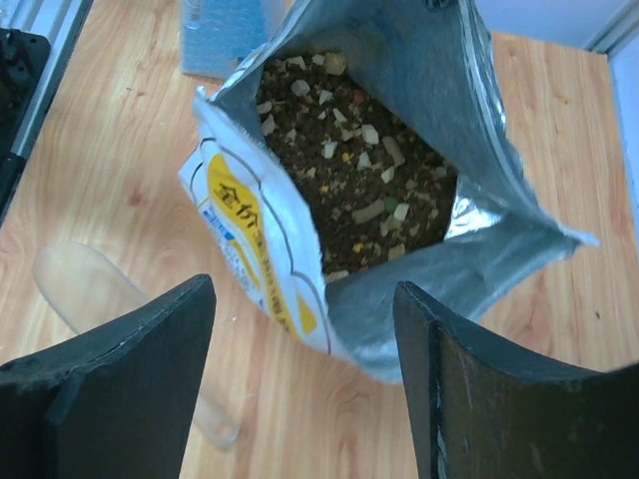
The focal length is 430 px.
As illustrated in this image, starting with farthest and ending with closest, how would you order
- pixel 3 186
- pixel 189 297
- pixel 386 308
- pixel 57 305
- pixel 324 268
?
pixel 3 186 → pixel 57 305 → pixel 324 268 → pixel 386 308 → pixel 189 297

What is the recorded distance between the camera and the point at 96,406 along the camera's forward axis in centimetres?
7.3

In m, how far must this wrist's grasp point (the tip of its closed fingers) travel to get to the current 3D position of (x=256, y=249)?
0.10

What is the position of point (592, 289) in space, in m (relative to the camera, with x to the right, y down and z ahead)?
(0.316, 0.058, 0.493)

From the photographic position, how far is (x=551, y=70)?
602 millimetres

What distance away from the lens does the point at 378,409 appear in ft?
1.35

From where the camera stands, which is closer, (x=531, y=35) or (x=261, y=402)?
(x=261, y=402)

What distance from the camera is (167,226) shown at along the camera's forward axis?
439 millimetres

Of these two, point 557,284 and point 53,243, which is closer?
point 53,243

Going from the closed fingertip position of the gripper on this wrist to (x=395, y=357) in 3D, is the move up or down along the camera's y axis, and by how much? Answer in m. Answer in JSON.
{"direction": "down", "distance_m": 0.043}

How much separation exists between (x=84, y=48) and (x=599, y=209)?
65.4 centimetres

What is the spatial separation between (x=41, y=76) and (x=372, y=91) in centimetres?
38.0

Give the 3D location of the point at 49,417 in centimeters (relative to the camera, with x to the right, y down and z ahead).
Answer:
(-3.9, 2.6, 6.1)

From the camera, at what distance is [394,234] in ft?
1.11

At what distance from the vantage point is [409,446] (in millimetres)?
404

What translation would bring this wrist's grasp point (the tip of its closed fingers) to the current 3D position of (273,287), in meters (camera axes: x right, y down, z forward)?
(-0.020, 0.011, 0.096)

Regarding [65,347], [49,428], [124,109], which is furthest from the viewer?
[124,109]

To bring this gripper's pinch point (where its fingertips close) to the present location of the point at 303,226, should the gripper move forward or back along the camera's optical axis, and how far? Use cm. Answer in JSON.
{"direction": "forward", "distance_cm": 5.9}

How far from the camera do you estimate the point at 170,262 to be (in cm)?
42.7

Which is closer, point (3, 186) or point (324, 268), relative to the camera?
point (324, 268)

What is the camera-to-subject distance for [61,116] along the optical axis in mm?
462

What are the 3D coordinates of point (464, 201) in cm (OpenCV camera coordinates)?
(9.3, -2.5, 27.3)

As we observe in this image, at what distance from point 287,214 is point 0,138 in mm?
389

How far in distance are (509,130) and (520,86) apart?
0.08 meters

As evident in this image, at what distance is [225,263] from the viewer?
434mm

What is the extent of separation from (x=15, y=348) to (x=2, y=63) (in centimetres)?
29.1

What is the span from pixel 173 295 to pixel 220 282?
1.000 feet
